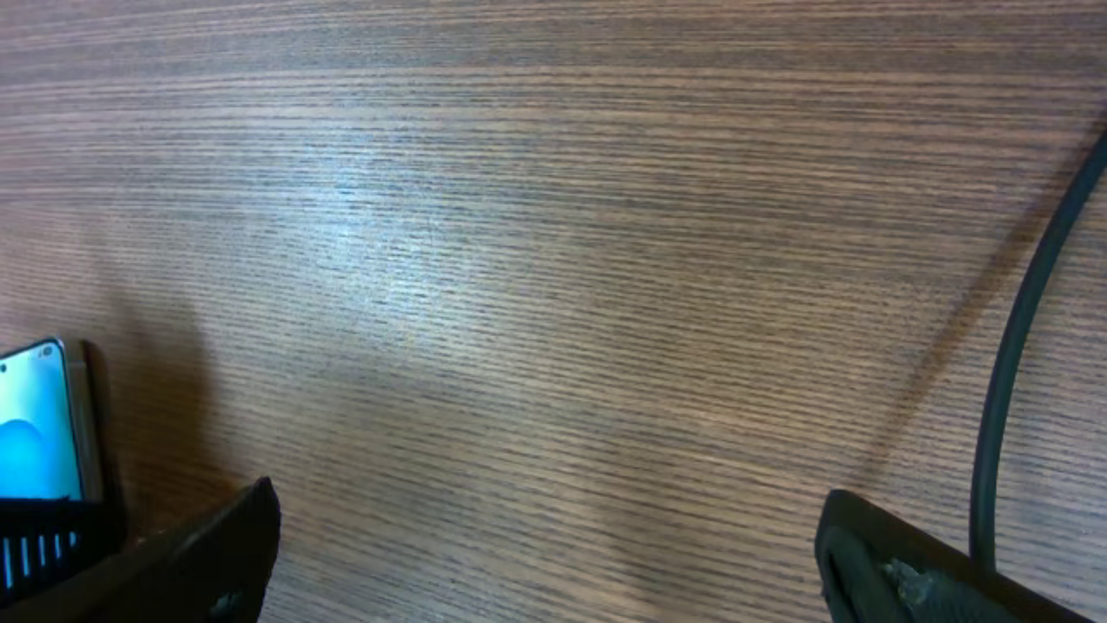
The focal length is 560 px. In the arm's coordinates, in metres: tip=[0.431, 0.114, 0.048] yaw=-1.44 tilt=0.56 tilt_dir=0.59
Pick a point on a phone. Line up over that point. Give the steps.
Phone: pixel (47, 423)
Where the gripper would land: (605, 455)
Gap right in the picture ~ -0.203 m
Gap up in the picture ~ -0.001 m
Picture right, in the arm's axes = (cos(yaw), sin(yaw)) = (cos(-1.44), sin(-1.44)) = (0.130, -0.991)
Picture up, in the arm's axes = (-sin(yaw), cos(yaw)) = (0.991, 0.130)
Move = gap right * picture right + gap up * picture up = -0.203 * (0.130, -0.991) + (-0.001) * (0.991, 0.130) = (-0.027, 0.201) m
New position = tip + move = (0.431, 0.114) + (-0.027, 0.201) = (0.404, 0.315) m
Distance to move = sqrt((-0.027)**2 + 0.201**2) = 0.203 m
Lined up before the move (within 0.02 m)? 0.203 >= 0.02, so no
